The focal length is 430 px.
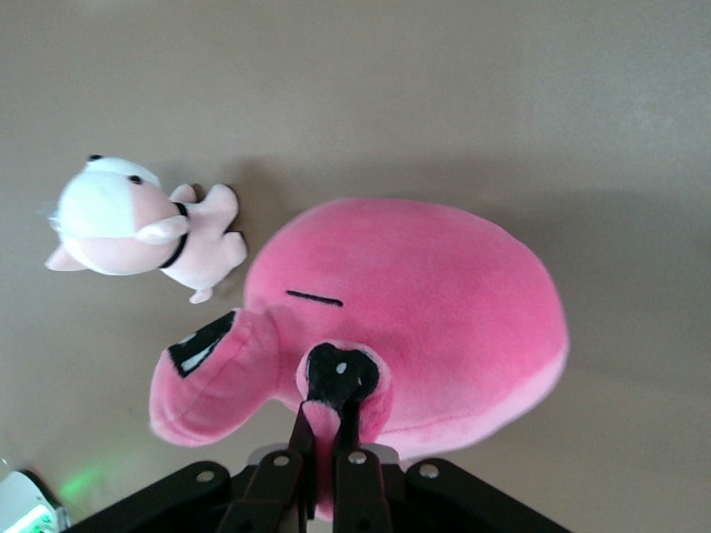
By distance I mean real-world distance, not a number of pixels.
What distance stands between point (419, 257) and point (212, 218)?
32.6 centimetres

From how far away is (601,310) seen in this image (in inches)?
14.60

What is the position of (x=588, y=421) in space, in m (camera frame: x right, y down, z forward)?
(0.216, 0.144, 0.401)

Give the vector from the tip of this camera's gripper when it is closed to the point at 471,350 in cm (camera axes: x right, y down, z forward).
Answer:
(6.4, -2.1, 3.9)

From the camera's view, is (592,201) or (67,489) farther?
(67,489)

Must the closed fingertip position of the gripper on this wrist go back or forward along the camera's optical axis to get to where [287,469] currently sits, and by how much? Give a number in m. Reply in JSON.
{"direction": "back", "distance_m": 0.051}

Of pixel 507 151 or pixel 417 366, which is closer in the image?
pixel 417 366

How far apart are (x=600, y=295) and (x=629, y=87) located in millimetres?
167

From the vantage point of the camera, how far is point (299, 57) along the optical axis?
424mm

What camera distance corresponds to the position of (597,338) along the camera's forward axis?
378mm

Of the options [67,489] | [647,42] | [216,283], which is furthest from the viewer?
[67,489]

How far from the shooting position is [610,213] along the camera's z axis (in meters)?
0.348

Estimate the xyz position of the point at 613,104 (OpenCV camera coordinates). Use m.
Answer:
(0.197, -0.126, 0.328)

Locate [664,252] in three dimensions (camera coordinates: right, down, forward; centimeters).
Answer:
(24.5, -1.2, 34.0)

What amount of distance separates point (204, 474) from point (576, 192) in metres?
0.350

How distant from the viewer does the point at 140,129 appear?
539mm

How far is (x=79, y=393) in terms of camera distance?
2.537 ft

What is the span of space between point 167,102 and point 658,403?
23.59 inches

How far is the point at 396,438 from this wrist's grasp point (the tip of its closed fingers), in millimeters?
35

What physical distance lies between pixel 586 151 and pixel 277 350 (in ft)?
0.980

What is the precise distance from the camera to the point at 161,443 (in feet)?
2.311

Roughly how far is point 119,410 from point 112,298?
214mm

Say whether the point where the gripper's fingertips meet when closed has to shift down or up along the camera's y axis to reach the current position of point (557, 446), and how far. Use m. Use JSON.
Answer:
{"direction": "down", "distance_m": 0.117}

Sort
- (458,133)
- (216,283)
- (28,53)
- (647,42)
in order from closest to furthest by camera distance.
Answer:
1. (647,42)
2. (458,133)
3. (216,283)
4. (28,53)

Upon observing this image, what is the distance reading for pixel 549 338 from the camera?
8.41 inches

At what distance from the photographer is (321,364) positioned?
156mm
